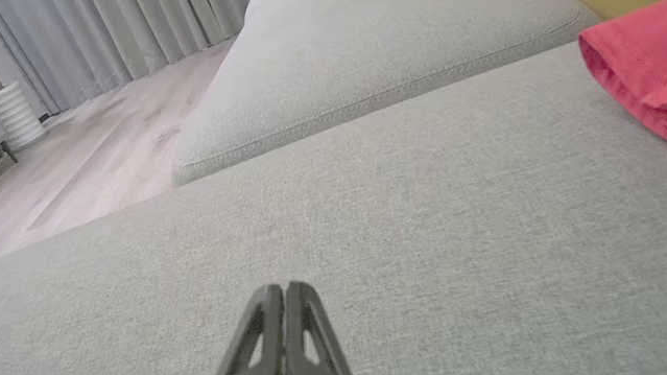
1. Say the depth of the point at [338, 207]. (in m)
0.300m
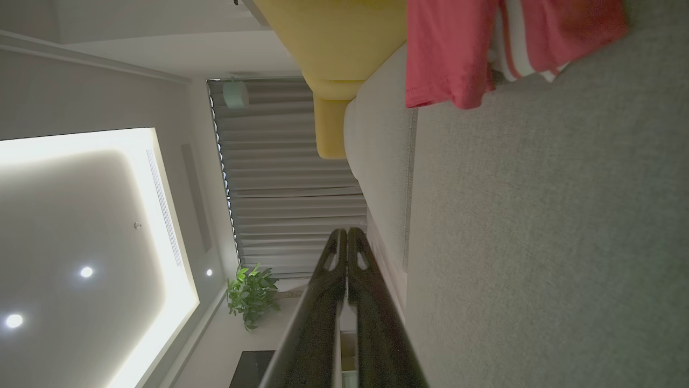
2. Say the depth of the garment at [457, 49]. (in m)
0.142m
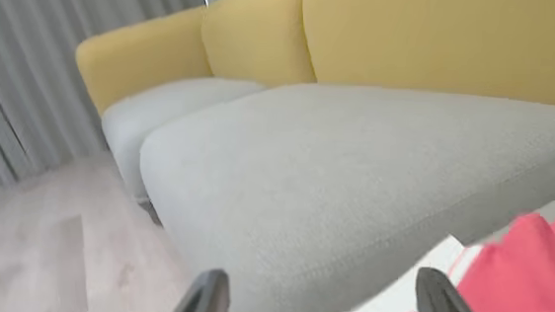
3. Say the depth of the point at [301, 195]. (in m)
0.576m
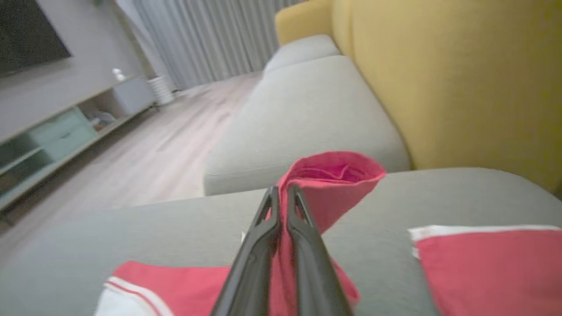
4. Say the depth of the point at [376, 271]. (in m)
0.241m
